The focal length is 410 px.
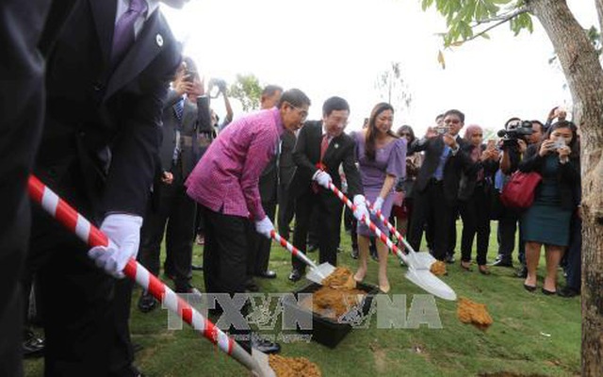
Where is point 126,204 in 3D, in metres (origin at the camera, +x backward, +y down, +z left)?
(-1.65, 0.07, 0.71)

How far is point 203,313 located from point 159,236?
0.72 meters

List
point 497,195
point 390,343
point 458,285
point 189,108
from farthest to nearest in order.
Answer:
point 497,195 → point 458,285 → point 189,108 → point 390,343

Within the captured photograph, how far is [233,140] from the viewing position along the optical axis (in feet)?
9.39

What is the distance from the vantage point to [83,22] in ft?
4.69

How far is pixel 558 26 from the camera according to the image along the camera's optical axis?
2320 mm

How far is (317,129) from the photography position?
14.3ft

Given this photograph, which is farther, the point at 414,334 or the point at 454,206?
the point at 454,206

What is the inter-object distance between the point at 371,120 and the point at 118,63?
3075 mm

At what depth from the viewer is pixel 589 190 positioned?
219cm

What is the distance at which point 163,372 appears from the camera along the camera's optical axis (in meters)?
2.42

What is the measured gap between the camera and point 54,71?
54.8 inches

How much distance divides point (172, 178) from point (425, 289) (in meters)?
2.66

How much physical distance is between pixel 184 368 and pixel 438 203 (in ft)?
12.7

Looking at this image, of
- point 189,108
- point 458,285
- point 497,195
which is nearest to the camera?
point 189,108

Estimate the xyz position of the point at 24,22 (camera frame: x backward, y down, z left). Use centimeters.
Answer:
(-52, -21, 36)

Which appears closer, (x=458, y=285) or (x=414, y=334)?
(x=414, y=334)

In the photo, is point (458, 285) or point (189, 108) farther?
point (458, 285)

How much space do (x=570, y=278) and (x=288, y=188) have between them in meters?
3.44

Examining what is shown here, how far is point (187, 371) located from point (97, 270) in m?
1.11

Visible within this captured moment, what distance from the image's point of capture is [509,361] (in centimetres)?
289

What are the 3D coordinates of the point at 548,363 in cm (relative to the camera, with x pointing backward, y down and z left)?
(-291, 124, -176)

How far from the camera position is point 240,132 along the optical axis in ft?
9.31
